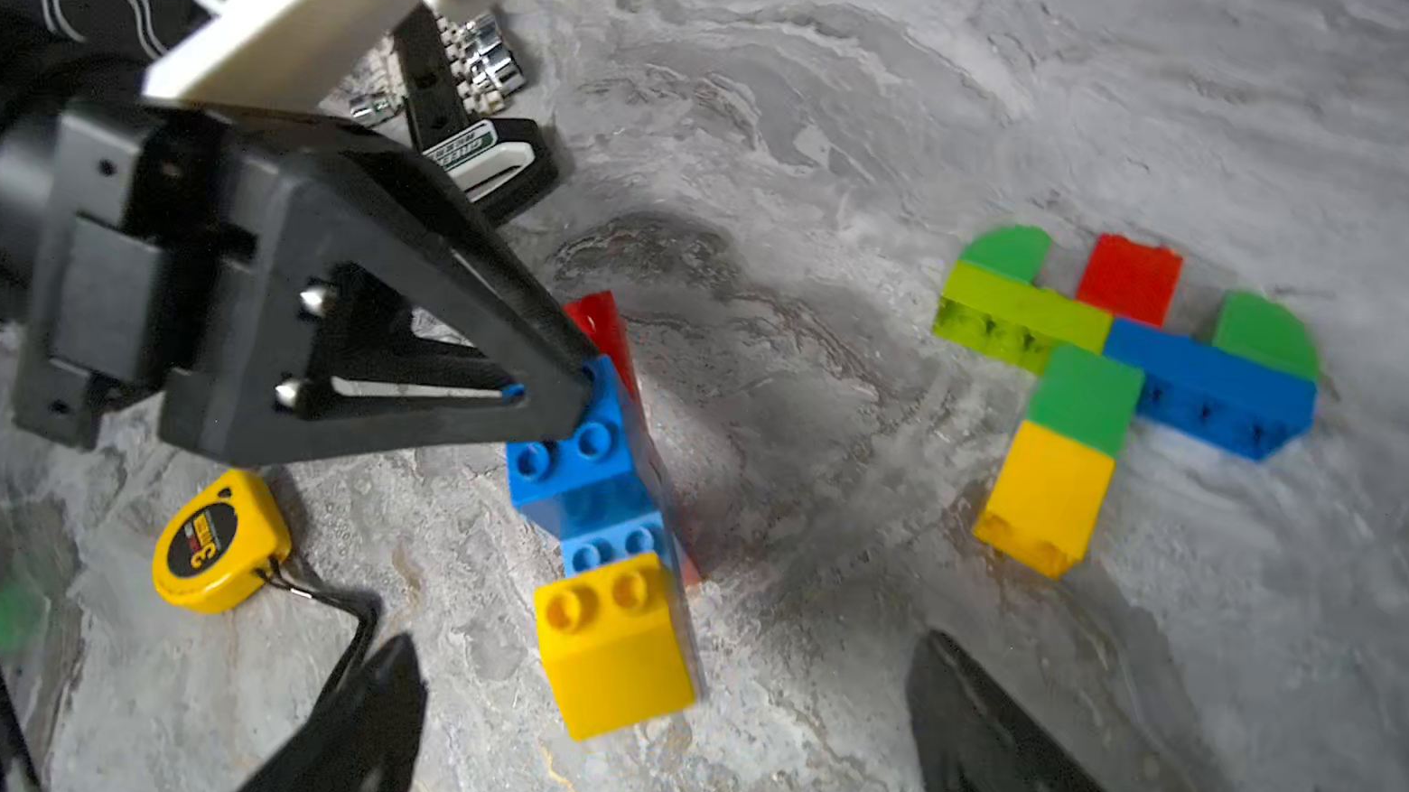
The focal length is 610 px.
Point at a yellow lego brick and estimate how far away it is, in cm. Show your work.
Location: (1043, 507)
Opposite edges: (1020, 560), (1073, 441)
Size in the image = √((1073 - 1020)² + (560 - 441)²) = 130 px
Physical size ≈ 4.7 cm
Depth = focal length × physical size / size in the image = 610 × 4.7 / 130 = 22.1 cm
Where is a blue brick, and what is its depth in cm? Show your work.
Location: (1242, 405)
Opposite edges: (1190, 434), (1220, 350)
Size in the image = √((1220 - 1190)² + (434 - 350)²) = 89 px
Physical size ≈ 3.3 cm
Depth = focal length × physical size / size in the image = 610 × 3.3 / 89 = 22.6 cm
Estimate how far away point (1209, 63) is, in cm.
34.1
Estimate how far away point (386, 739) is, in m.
0.08
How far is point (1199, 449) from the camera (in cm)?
24.6
